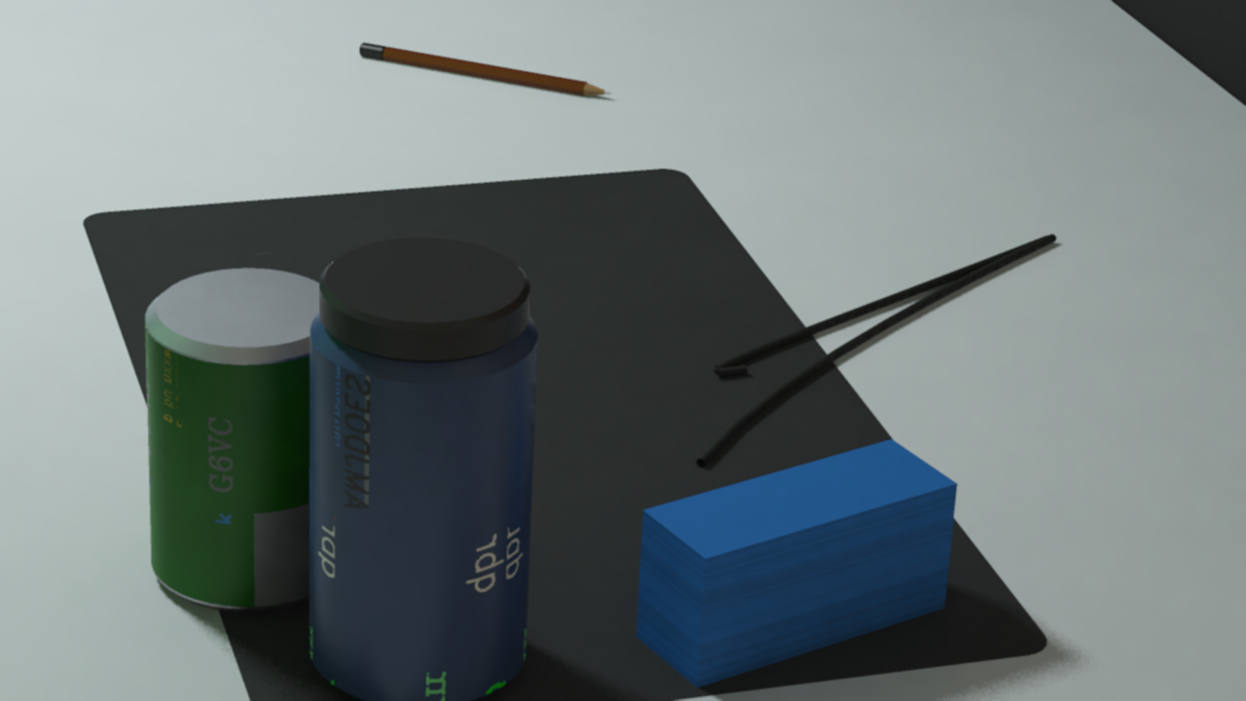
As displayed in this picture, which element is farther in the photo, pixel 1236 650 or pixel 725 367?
pixel 725 367

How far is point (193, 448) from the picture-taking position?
1.145m

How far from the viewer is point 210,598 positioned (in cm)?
117.0

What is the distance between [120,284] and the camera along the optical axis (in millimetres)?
1421

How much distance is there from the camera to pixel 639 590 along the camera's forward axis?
1164 millimetres

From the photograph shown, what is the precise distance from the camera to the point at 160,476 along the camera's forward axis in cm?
116.3

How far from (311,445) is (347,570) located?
45 millimetres

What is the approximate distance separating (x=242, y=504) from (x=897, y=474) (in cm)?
24.2

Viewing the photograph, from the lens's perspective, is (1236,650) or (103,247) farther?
(103,247)

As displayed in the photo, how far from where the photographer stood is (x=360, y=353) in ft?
3.490

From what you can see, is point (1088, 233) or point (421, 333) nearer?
point (421, 333)

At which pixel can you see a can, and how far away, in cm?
[231, 438], 113.9 cm

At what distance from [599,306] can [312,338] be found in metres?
0.355

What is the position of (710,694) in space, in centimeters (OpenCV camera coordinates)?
(3.1, 12.4, 114.0)

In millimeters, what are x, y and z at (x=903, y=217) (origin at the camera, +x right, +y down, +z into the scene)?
(135, -64, 1527)

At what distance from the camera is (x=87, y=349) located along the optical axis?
4.474ft

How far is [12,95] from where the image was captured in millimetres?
1613

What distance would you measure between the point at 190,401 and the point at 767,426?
0.944 feet

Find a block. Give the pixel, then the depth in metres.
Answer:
(793, 561), 1.146 metres
